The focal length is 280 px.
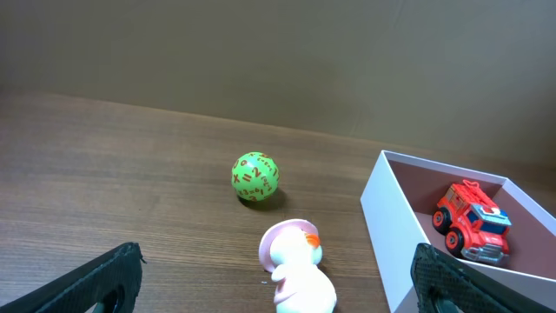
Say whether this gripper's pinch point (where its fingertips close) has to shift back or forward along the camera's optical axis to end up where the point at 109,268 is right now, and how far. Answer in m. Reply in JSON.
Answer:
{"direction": "back", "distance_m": 0.018}

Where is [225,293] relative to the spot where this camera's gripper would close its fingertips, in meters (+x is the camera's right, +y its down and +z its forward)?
(-0.049, 0.094, 0.167)

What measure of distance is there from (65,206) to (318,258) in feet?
0.926

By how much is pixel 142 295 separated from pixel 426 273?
0.799 feet

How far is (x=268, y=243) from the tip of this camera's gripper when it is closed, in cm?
19.6

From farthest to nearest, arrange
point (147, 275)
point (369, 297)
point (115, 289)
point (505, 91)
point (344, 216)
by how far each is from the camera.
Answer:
point (505, 91), point (344, 216), point (369, 297), point (147, 275), point (115, 289)

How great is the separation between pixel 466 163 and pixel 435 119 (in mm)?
131

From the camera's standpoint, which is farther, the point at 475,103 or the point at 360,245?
the point at 475,103

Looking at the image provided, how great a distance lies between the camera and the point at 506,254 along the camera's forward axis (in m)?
0.348

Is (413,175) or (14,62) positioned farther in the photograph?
(14,62)

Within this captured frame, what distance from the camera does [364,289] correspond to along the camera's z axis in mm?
297

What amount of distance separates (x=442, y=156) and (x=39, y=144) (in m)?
0.785

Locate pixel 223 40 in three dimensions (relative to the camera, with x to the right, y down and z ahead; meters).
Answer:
(-0.103, -0.216, 0.520)

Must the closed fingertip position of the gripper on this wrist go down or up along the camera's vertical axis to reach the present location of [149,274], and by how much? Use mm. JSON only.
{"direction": "down", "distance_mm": 76}

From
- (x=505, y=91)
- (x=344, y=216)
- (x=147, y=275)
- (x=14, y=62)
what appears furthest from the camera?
(x=505, y=91)

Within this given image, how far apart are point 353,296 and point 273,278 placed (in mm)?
97

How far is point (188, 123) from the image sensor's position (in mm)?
547

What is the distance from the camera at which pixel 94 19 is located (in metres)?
0.484

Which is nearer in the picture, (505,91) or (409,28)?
(409,28)

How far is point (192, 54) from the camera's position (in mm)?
529

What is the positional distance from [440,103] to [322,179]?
1.213ft

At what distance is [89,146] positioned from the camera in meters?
0.416

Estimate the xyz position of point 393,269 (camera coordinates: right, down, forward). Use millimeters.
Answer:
(115, 114, 284)

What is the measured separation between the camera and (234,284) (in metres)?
0.271

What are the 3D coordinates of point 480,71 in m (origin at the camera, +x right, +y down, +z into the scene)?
(0.434, -0.184, 0.601)

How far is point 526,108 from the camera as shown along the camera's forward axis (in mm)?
662

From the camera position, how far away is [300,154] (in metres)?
0.531
